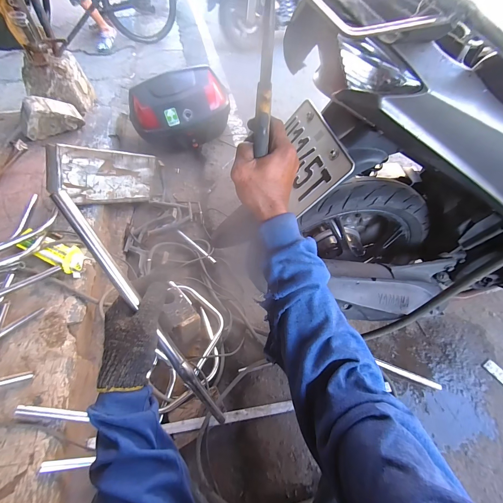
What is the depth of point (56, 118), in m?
1.27
